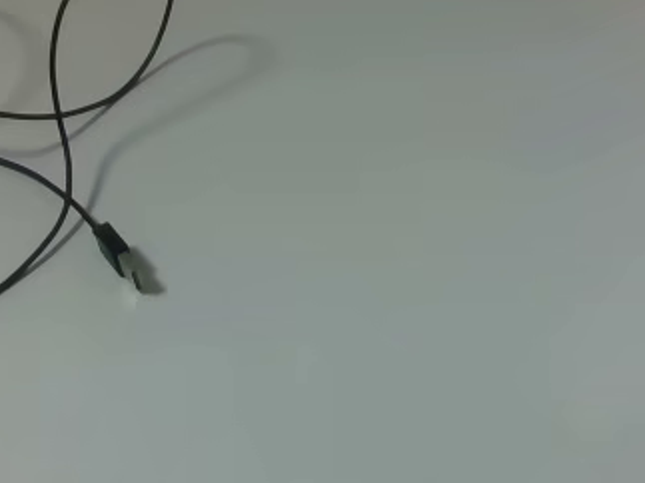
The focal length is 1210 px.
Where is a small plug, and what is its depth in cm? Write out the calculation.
Location: (110, 242)
Edge pixels: (100, 226), (143, 291)
Span in the image = √((143 - 100)² + (291 - 226)²) = 78 px
Real span ≈ 3.1 cm
Depth = focal length · real span / span in the image = 1210 · 3.1 / 78 = 48.1 cm
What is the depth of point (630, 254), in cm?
48.1
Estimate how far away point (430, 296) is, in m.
0.475
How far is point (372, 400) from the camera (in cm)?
44.6
